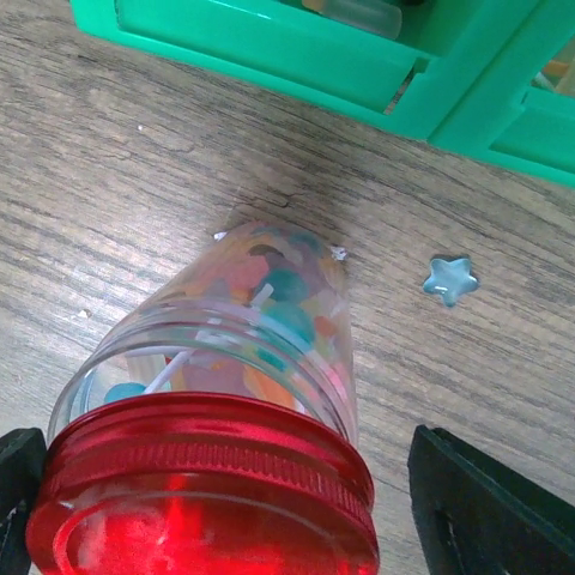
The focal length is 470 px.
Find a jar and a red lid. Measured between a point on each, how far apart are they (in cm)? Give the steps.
Jar: pixel (203, 458), depth ≈ 7.0 cm
Red lid: pixel (165, 484), depth ≈ 6.9 cm
Gap across the image ≈ 0.7 cm
Depth gap = 7.0 − 6.9 = 0.1 cm
Straight-line distance = √(gap across the image² + depth gap²) = √(0.7² + 0.1²) = 0.7 cm
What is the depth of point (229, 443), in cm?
7.3
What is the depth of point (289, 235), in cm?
18.2
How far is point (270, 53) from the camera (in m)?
0.14
